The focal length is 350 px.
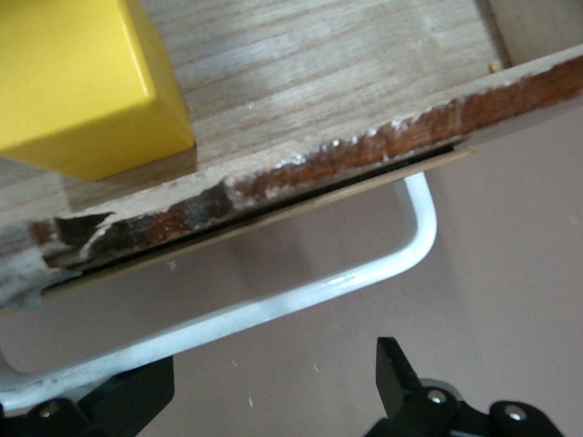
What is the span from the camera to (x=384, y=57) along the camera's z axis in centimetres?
16.0

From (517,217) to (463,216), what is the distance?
46 mm

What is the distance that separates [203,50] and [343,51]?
6.3 cm

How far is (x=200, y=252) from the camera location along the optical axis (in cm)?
27.7

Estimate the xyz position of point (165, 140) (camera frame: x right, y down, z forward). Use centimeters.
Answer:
(-5.0, -3.2, 13.7)

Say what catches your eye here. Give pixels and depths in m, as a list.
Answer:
- handle (273, 305): 0.133 m
- yellow block (82, 82): 0.106 m

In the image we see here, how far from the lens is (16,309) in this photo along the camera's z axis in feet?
0.305

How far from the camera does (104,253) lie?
85mm

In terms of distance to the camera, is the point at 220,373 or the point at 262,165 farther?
the point at 220,373

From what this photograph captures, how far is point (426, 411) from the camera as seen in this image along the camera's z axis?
0.098 metres

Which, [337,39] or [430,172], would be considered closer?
[337,39]

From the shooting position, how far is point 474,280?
11.14 inches

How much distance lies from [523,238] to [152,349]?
0.290 meters

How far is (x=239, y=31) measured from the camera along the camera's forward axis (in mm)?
158

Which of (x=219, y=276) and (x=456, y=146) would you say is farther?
(x=219, y=276)

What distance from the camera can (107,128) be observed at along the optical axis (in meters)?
0.112

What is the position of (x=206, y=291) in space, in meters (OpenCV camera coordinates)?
(-0.069, 0.054, 0.275)

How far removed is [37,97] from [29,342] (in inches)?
9.55
